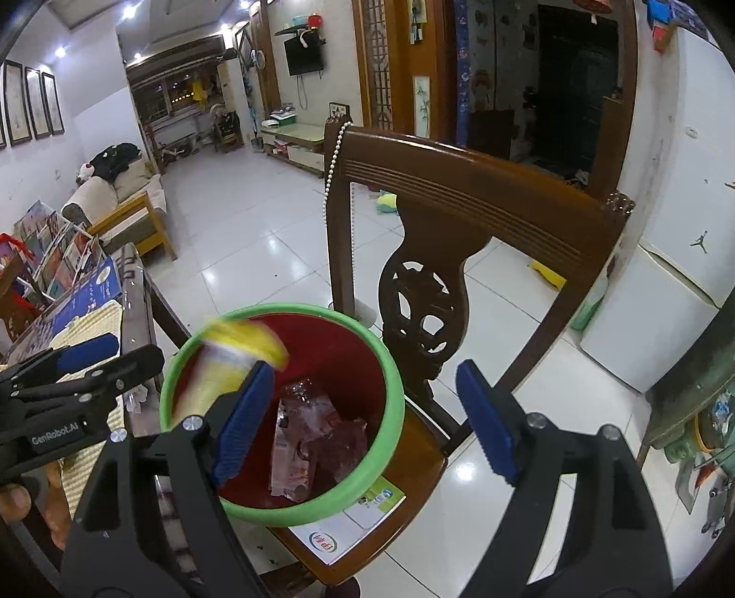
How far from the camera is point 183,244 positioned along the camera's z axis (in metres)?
1.98

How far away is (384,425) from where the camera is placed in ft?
0.69

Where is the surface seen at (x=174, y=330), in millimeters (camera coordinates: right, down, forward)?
(-646, 110, 800)

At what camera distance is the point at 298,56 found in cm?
216.2

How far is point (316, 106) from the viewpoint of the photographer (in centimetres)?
259.0

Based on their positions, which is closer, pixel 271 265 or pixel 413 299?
pixel 413 299

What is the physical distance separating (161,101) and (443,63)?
5.46 metres

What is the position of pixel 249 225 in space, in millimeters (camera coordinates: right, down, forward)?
(-925, -574, 2064)

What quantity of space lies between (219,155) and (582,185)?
508.3 centimetres

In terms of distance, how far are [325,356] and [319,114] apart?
311.7 cm

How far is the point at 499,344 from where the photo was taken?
3.906 ft

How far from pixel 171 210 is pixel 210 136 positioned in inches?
126.57

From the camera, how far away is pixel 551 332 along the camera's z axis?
0.833 feet

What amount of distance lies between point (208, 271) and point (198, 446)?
192.2cm

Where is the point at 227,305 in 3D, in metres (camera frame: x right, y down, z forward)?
(-0.778, 0.038, 1.462)

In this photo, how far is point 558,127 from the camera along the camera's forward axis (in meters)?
2.24

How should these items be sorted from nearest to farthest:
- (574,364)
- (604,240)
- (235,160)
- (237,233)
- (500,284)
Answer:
1. (604,240)
2. (574,364)
3. (500,284)
4. (237,233)
5. (235,160)

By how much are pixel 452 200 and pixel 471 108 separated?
2.08 meters

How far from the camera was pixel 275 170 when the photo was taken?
9.447 feet

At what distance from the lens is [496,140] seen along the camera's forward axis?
7.010 feet

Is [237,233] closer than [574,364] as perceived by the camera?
No

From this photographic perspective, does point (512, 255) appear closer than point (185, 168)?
Yes

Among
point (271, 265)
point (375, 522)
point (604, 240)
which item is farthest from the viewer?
point (271, 265)
